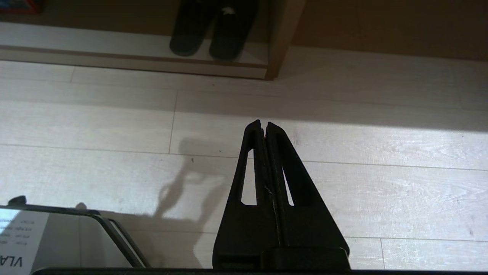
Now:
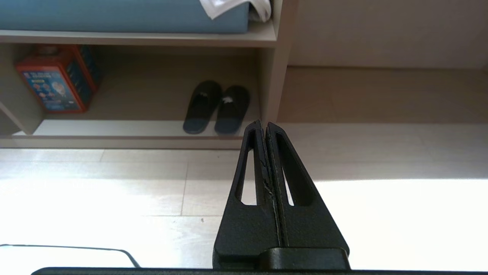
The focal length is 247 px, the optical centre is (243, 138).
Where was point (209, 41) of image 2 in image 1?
out of view
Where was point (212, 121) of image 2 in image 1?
[207, 40]
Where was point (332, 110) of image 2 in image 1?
[358, 33]
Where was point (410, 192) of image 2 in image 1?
[427, 144]
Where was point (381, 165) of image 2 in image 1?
[402, 110]
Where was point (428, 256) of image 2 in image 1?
[428, 213]
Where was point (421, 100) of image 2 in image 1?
[473, 28]
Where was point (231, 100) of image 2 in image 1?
[232, 11]
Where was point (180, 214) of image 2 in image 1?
[168, 151]
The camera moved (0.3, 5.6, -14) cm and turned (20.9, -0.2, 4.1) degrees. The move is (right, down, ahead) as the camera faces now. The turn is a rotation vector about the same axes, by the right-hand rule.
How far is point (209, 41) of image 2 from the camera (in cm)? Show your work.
In image 1: out of view, so can't triangulate
Estimated depth ≈ 59.0 cm
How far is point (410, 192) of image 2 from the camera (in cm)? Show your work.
In image 1: (427, 144)
Lens distortion: small
With the camera's turn undone = (427, 144) rotated by (-20.9, 0.2, -4.1) degrees = (445, 224)
Parallax in x = 445 − 410 = 35 px
Pixels from centre = 445 − 243 = 202 px
Depth = (focal length × move right − pixels from centre × move ahead) ÷ parallax = (247 × 0.3 − 202 × (-14)) ÷ 35 = (74.1 − (-2828)) ÷ 35 = 2902.1 ÷ 35 = 82.9 cm
